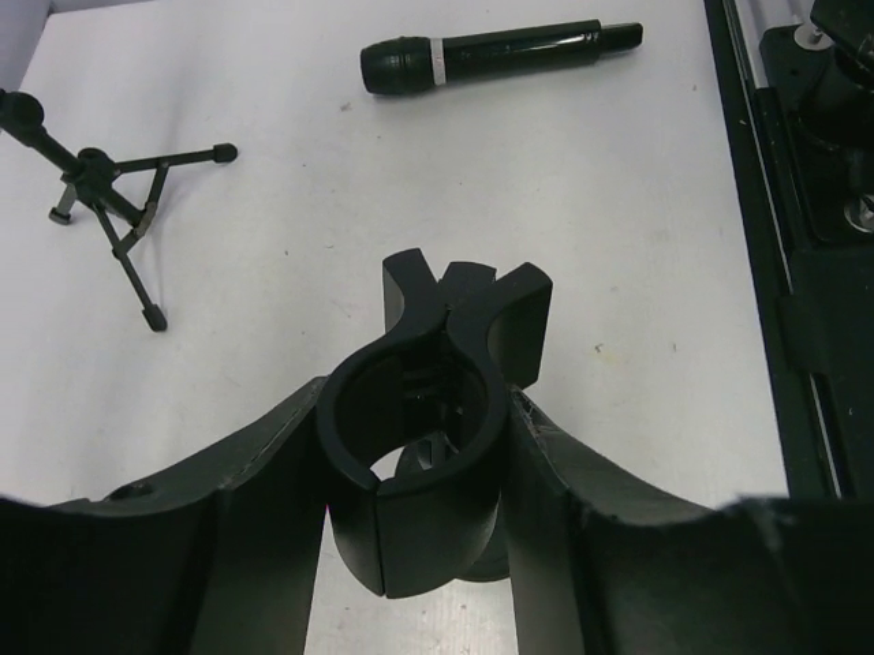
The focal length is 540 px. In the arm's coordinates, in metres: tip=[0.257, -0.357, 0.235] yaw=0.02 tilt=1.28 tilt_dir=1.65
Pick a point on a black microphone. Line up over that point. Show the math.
Black microphone: pixel (407, 64)
Spot straight below the gripper: (416, 395)
Error right in the image ~ -0.056 m
Error up in the image ~ 0.339 m
Image right, in the arm's axes = (cos(yaw), sin(yaw)) = (cos(0.02), sin(0.02)) = (1.000, 0.020)
Image up, in the arm's axes = (-sin(yaw), cos(yaw)) = (-0.020, 1.000)
Move = error right * image right + error up * image up = -0.056 * (1.000, 0.020) + 0.339 * (-0.020, 1.000) = (-0.063, 0.338) m
Target = tip + move = (0.257, -0.357) + (-0.063, 0.338) = (0.194, -0.019) m
Length of the move = sqrt((-0.063)**2 + 0.338**2) = 0.344 m
Lined up already (within 0.02 m)? 0.344 >= 0.02, so no
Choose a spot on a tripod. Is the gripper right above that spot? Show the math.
Tripod: pixel (89, 176)
Spot straight below the gripper: (416, 395)
Error right in the image ~ -0.285 m
Error up in the image ~ 0.215 m
Image right, in the arm's axes = (cos(yaw), sin(yaw)) = (cos(0.02), sin(0.02)) = (1.000, 0.020)
Image up, in the arm's axes = (-sin(yaw), cos(yaw)) = (-0.020, 1.000)
Move = error right * image right + error up * image up = -0.285 * (1.000, 0.020) + 0.215 * (-0.020, 1.000) = (-0.289, 0.209) m
Target = tip + move = (0.257, -0.357) + (-0.289, 0.209) = (-0.032, -0.148) m
Length of the move = sqrt((-0.289)**2 + 0.209**2) = 0.357 m
Lined up (within 0.02 m)? 0.357 >= 0.02, so no
